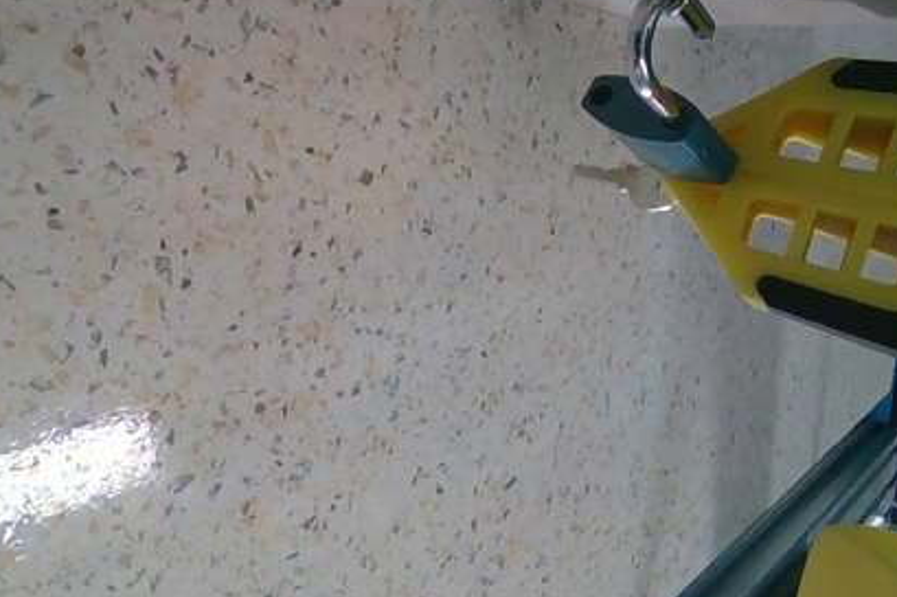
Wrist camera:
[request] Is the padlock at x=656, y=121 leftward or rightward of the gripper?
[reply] Right!
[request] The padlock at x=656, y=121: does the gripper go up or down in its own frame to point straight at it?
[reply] Up.
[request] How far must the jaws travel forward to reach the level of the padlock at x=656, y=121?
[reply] 8.9 centimeters forward.
